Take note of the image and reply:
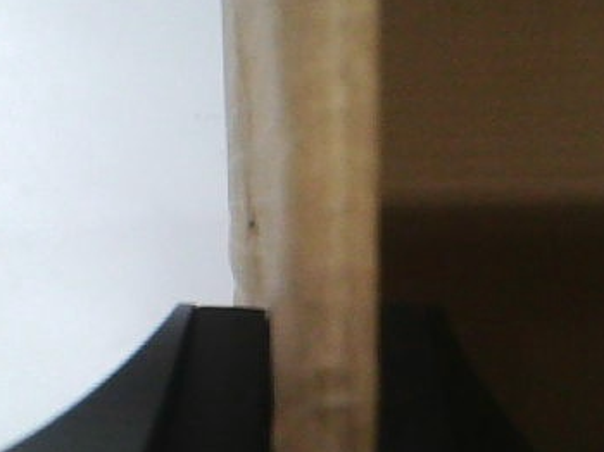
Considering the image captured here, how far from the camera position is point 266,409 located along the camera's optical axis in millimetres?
91

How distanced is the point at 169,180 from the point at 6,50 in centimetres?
10.1

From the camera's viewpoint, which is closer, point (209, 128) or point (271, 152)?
point (271, 152)

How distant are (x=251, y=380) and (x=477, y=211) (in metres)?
0.254

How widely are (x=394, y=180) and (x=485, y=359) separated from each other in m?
0.079

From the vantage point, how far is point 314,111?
78 millimetres

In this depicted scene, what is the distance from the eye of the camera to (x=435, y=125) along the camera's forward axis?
33.5 cm

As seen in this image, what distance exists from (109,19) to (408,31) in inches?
6.17

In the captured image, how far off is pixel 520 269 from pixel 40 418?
22.8cm

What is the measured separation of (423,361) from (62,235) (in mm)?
329

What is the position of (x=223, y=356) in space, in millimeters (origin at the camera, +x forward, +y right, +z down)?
(100, -9, 15)

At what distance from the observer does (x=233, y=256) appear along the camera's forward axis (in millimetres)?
384

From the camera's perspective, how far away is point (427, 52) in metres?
0.334

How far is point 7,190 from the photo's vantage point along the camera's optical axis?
402 mm

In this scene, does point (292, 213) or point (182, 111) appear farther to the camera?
point (182, 111)

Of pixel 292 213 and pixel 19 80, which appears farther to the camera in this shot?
pixel 19 80

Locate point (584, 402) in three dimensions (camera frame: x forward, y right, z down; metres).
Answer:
(0.347, 0.112, 0.070)

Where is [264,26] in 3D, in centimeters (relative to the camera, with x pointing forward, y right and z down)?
(9.5, -0.4, -2.3)

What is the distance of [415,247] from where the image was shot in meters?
0.340

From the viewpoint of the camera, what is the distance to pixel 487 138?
0.336 metres

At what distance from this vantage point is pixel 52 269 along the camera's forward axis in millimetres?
402
